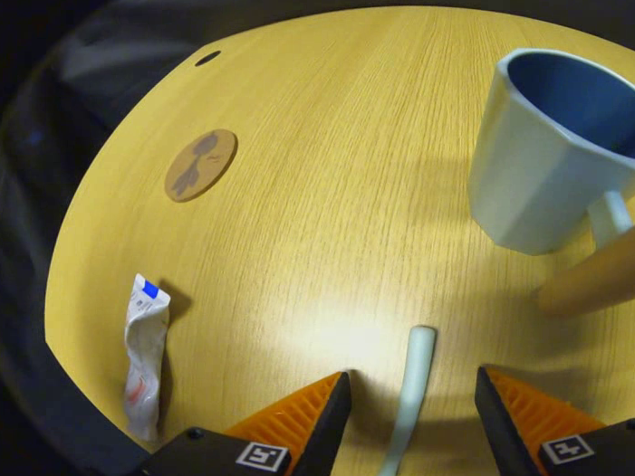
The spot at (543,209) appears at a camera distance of 9 centimetres.
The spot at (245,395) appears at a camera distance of 16 centimetres.
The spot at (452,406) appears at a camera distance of 12 centimetres.
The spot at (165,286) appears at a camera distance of 21 centimetres.
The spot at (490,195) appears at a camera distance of 12 centimetres.
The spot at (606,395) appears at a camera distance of 8 centimetres.
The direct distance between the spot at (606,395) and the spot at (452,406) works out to 10 centimetres.
